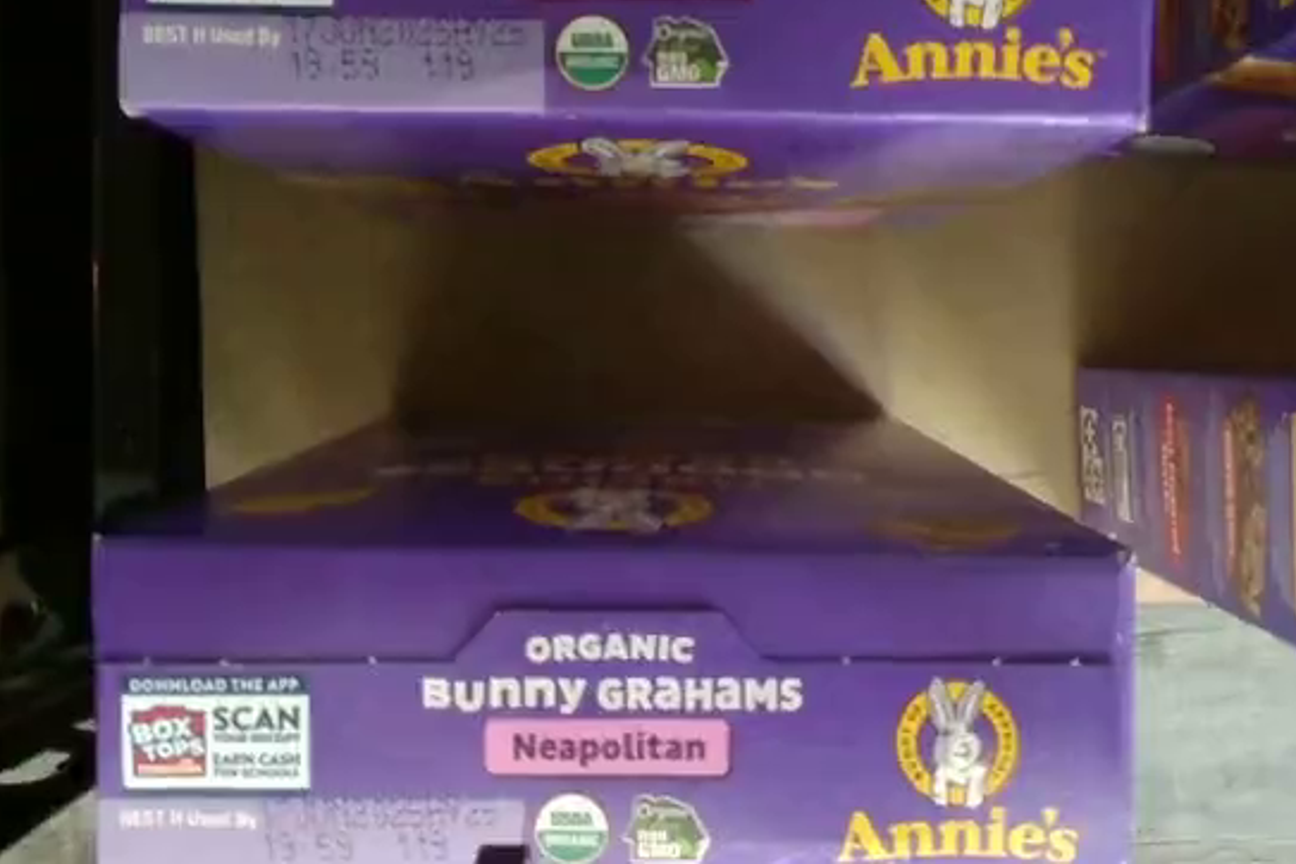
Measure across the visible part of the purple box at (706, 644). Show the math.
Real size ~ 13.5 cm
Edge pixels: (99, 644), (1130, 644)
Size in pixels = 1130 - 99 = 1031 px
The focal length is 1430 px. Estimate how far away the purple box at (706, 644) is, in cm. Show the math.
Distance = focal length * real size / size in pixels = 1430 * 13.5 / 1031 = 18.7 cm
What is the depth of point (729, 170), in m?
0.232
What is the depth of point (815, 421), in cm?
39.1
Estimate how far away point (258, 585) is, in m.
0.190
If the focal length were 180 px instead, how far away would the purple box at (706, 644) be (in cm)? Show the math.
Distance = focal length * real size / size in pixels = 180 * 13.5 / 1031 = 2.4 cm
